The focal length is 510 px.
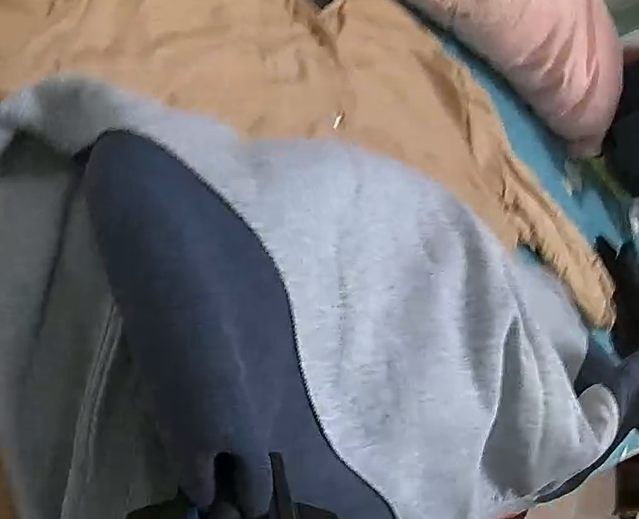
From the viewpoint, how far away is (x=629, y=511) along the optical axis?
5.930 ft

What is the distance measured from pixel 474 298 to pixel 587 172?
3.201 ft

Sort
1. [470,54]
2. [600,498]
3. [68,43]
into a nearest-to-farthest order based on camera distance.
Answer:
[68,43] < [470,54] < [600,498]

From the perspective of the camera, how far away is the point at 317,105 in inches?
13.97

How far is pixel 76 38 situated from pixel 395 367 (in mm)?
223

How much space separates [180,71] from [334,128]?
0.399ft

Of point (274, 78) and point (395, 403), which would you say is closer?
point (395, 403)

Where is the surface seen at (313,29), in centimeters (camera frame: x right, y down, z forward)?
(0.2, -19.2, 39.6)

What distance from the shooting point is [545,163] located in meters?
0.770

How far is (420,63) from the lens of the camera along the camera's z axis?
52.4cm

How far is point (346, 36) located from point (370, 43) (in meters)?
0.039

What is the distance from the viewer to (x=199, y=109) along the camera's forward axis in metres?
0.275

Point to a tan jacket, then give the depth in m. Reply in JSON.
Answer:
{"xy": [149, 5], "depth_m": 0.284}

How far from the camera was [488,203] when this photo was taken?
0.498 m

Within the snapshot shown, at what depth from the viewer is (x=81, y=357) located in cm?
13.3

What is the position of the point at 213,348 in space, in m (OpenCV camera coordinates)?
(-0.021, 0.017, 0.098)

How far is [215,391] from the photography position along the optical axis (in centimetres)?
9.4

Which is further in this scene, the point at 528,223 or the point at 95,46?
the point at 528,223
